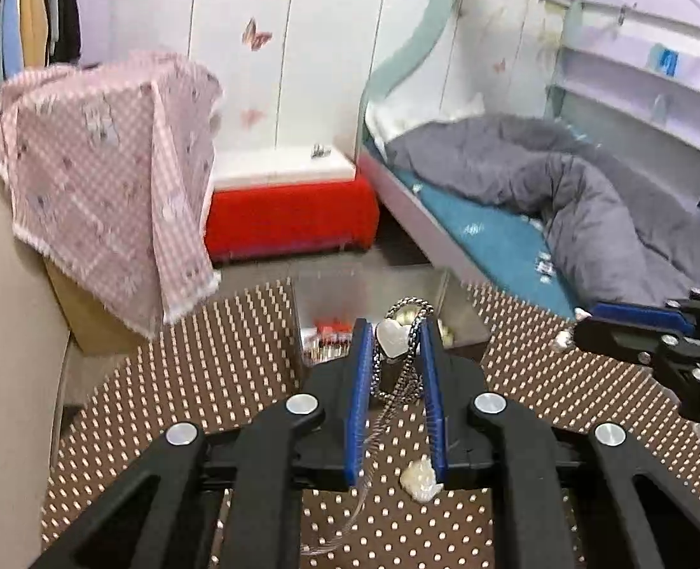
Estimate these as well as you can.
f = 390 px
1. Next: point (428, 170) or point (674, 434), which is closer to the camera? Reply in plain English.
Point (674, 434) is in front.
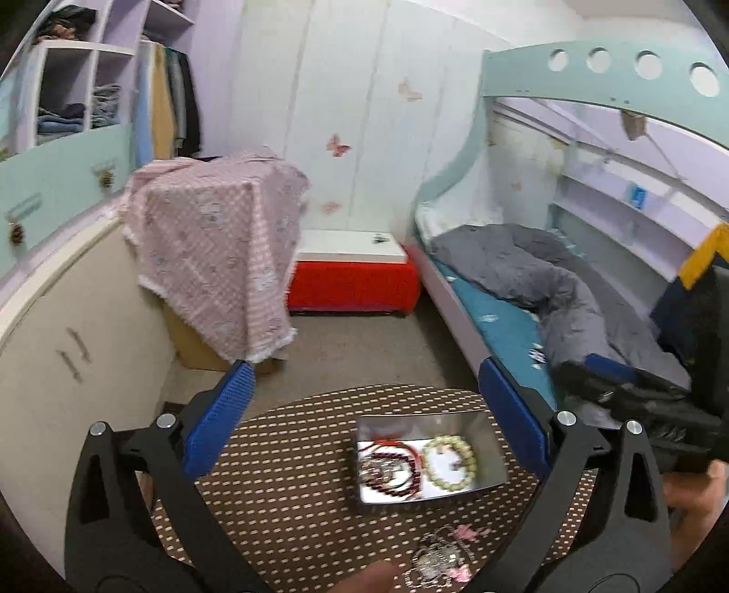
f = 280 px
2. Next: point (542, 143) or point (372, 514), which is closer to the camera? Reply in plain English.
Point (372, 514) is in front.
